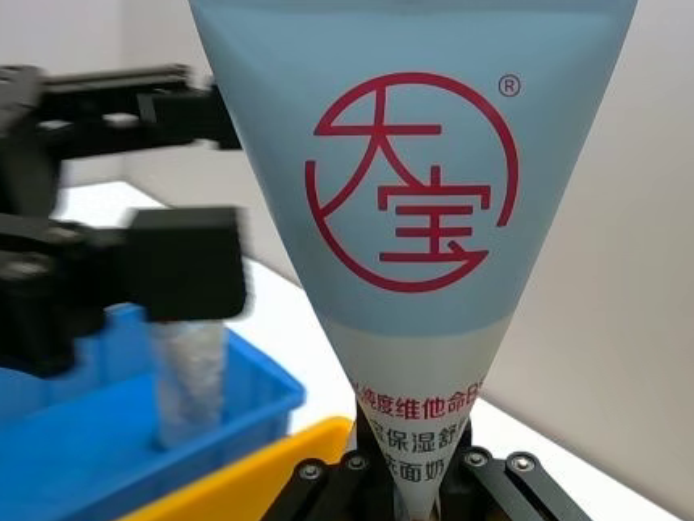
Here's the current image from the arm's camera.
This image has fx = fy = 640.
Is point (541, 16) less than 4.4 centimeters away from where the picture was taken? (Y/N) N
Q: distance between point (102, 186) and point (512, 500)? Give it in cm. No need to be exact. approx 90 centimeters
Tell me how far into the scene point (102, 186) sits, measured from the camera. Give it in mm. Around 938 millimeters.
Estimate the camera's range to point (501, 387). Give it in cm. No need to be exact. I'd say 59 centimeters.
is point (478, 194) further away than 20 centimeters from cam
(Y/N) N
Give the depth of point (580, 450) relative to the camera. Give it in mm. 547 millimeters or so.
